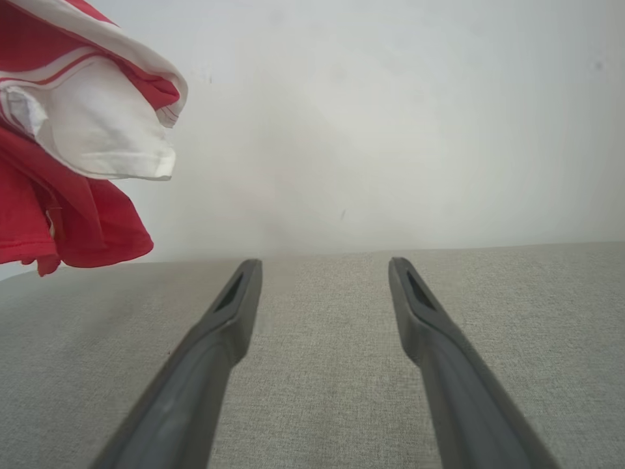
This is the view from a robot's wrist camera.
How far is pixel [232, 212] from me, looking through this camera, in cm? Tell me briefly. Answer: The depth is 57.9 centimetres.
How far is pixel [323, 70] from me, looking through this camera, in cm? Tell me briefly. Answer: The depth is 45.1 centimetres.
How far is pixel [86, 395] from me, looking through this camera, in cm? Tell me briefly. Answer: The depth is 24.8 centimetres.
How far is pixel [150, 286] from me, looking through this camera, in cm? Tell me briefly. Answer: The depth is 39.5 centimetres.
